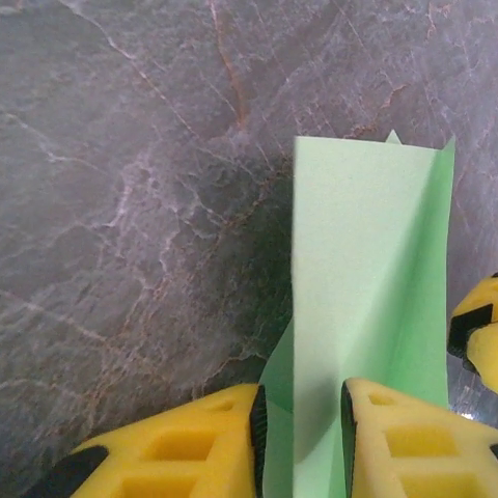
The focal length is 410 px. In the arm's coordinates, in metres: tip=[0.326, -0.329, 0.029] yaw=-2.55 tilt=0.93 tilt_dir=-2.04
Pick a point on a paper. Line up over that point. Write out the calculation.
Paper: at (370, 199)
Going straight down, the gripper lands at: (285, 394)
Offset right in the image ≈ 0.036 m
Offset up in the image ≈ 0.048 m
Image right, in the arm's axes = (cos(yaw), sin(yaw)) = (cos(-2.55), sin(-2.55)) = (-0.830, -0.558)
Image up, in the arm's axes = (-sin(yaw), cos(yaw)) = (0.558, -0.830)
Move = offset right * image right + offset up * image up = 0.036 * (-0.830, -0.558) + 0.048 * (0.558, -0.830) = (-0.003, -0.060) m
New position = tip + move = (0.326, -0.329) + (-0.003, -0.060) = (0.323, -0.389) m
Distance to move = sqrt((-0.003)^2 + (-0.060)^2) = 0.060 m
Already lined up (within 0.02 m)? 0.060 >= 0.02, so no
